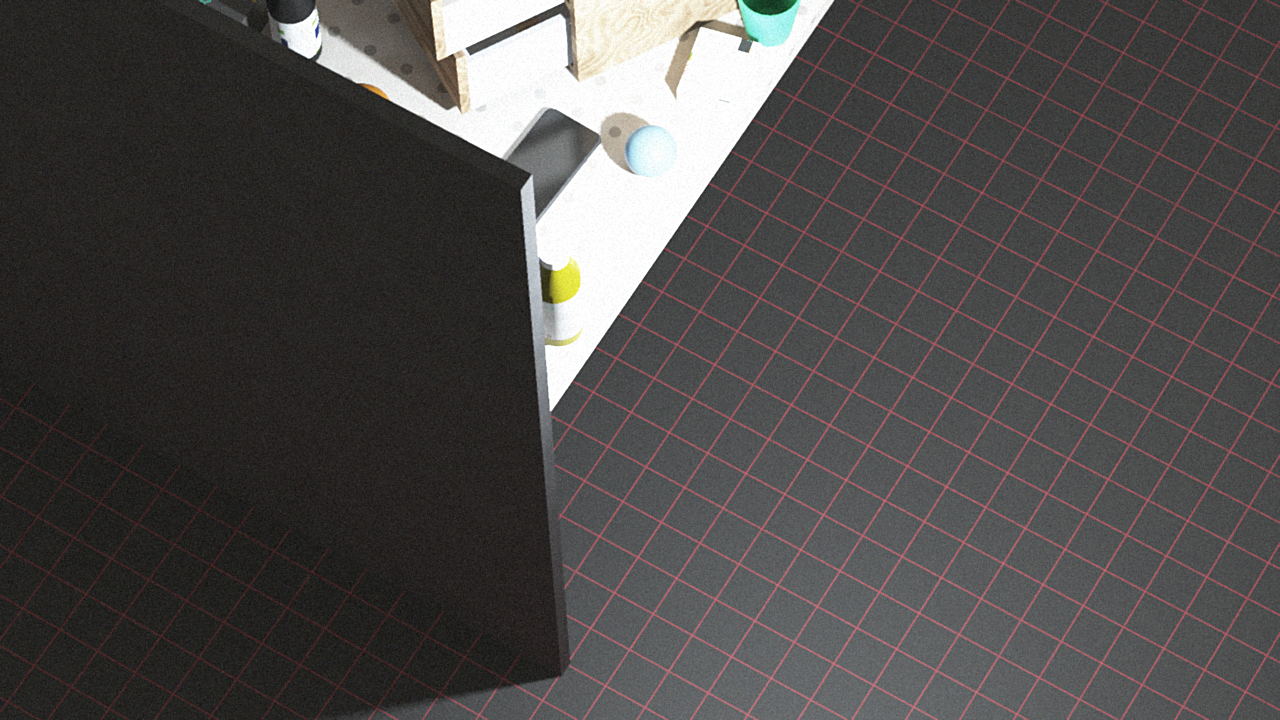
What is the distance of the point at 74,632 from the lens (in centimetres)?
505.4

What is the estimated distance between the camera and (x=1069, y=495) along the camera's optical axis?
511.5 centimetres

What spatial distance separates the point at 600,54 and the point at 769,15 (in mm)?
197

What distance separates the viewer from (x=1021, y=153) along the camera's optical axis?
17.500ft

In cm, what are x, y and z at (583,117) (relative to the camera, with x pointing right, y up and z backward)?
(-6.0, 25.9, -462.8)

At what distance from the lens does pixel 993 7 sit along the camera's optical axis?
5.43m

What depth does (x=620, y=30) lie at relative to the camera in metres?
4.60

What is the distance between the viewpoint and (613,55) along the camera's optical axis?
15.207 feet

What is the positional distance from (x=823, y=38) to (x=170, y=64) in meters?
1.38

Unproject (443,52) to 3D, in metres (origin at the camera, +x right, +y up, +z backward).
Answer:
(-0.204, 0.319, -4.492)

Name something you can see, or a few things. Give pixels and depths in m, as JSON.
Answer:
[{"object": "box", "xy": [719, 73], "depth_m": 4.617}]

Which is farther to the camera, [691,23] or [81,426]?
[81,426]

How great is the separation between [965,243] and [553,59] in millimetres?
837

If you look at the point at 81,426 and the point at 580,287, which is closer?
the point at 580,287

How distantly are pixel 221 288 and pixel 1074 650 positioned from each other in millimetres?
1109

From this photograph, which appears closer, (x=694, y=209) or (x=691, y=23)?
(x=691, y=23)

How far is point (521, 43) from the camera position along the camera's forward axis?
179.53 inches

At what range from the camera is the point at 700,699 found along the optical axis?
500.1 cm
